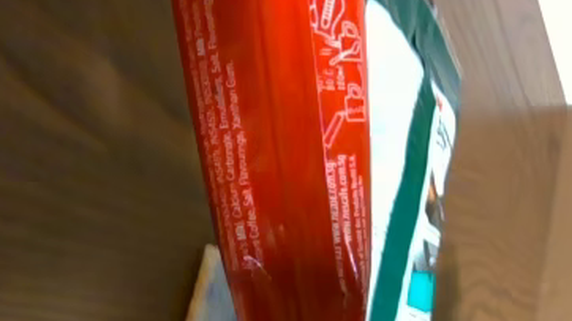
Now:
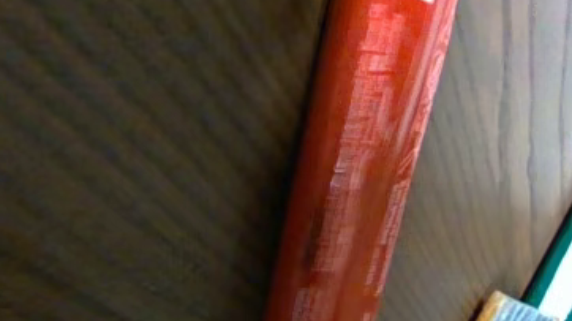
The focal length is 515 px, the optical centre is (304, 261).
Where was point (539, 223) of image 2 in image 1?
hidden
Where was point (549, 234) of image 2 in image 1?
hidden
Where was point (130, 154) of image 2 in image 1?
out of view
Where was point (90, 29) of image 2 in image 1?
out of view
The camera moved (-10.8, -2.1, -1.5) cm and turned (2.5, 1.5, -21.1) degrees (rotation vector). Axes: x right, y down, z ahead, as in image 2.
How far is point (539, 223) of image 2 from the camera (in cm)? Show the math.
Match in image 1: hidden, so can't triangulate
Depth ≈ 21.9 cm
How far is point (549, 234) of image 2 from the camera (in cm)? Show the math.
Match in image 1: hidden, so can't triangulate
Depth ≈ 23.9 cm
